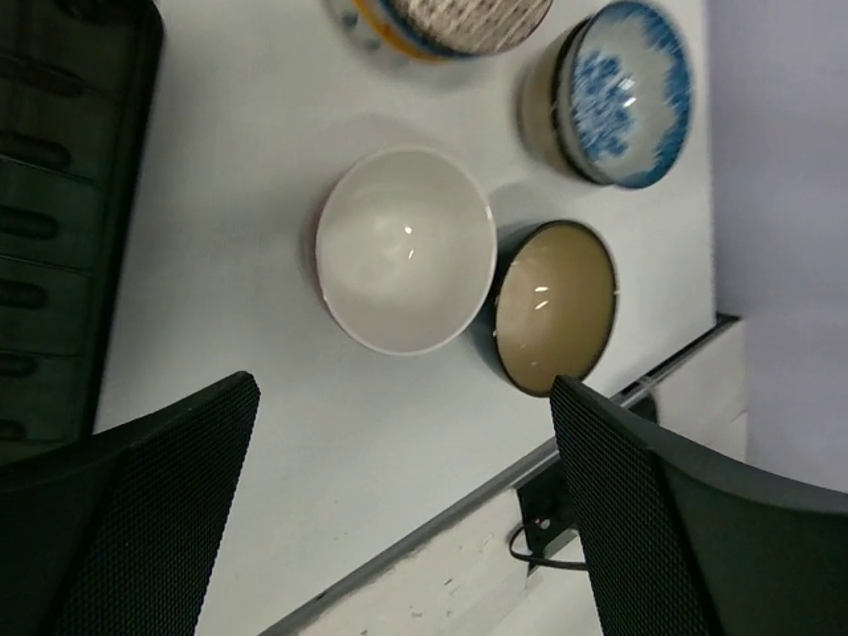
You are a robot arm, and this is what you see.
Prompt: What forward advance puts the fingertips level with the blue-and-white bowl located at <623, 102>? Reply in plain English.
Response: Still 298 millimetres.

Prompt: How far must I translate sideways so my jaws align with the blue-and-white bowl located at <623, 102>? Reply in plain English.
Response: 155 millimetres to the right to line up with the blue-and-white bowl located at <623, 102>.

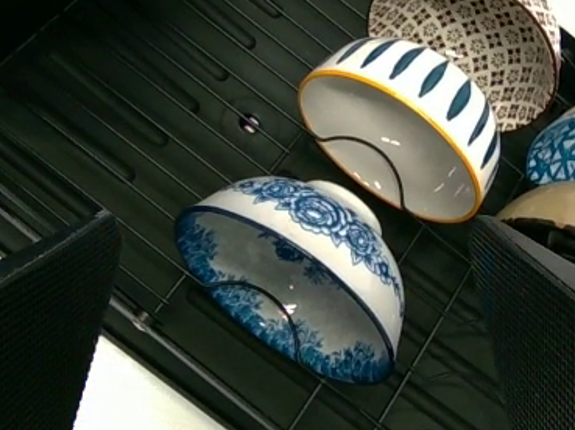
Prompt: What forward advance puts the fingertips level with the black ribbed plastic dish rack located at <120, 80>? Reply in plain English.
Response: Still 186 millimetres.

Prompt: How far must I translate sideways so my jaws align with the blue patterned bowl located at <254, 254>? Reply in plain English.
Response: 29 millimetres to the left to line up with the blue patterned bowl located at <254, 254>.

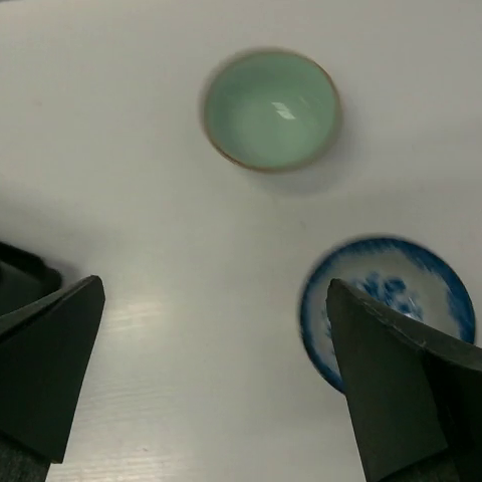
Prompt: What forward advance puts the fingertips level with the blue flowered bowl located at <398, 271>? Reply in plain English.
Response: Still 98 millimetres.

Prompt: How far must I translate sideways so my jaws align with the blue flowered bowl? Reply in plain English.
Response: 138 millimetres to the right to line up with the blue flowered bowl.

